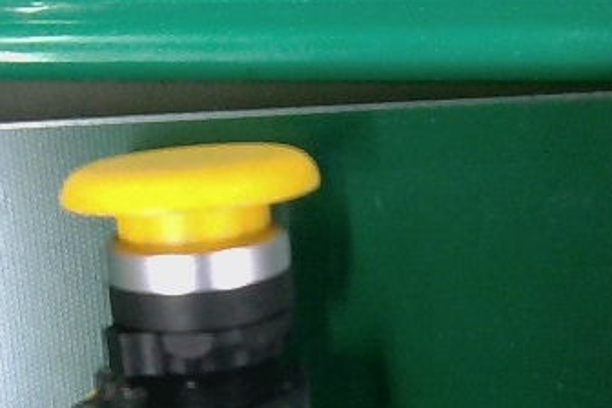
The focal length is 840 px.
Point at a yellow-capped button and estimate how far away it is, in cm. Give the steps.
Position in the image: (184, 199)
Endpoints: (67, 208), (315, 189)
Apparent size = √((315 - 67)² + (208 - 189)²) = 249 px
True size ≈ 3.7 cm
Distance = focal length · true size / apparent size = 840 · 3.7 / 249 = 12.5 cm
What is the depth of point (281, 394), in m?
0.127
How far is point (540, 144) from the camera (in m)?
0.144
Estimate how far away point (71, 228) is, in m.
0.151
